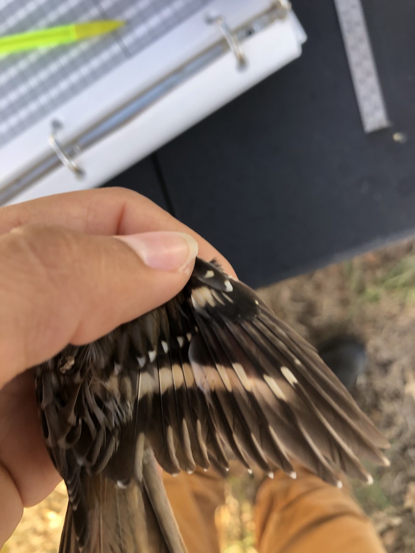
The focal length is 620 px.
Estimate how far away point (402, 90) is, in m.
0.31
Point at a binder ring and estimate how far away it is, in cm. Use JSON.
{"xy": [62, 151], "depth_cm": 27.0}
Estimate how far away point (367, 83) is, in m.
0.31
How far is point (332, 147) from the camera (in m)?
0.32
